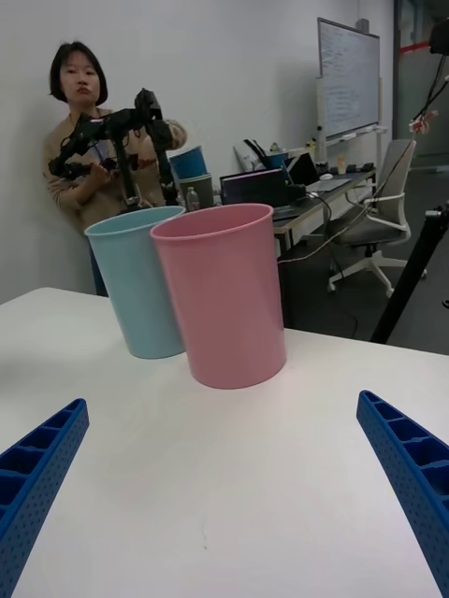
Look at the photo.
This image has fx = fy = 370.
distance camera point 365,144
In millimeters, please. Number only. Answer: 3828
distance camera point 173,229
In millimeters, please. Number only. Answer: 536
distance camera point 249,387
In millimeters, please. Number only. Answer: 493
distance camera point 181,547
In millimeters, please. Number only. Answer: 309
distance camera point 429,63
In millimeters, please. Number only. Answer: 4711
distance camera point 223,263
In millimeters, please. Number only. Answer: 421
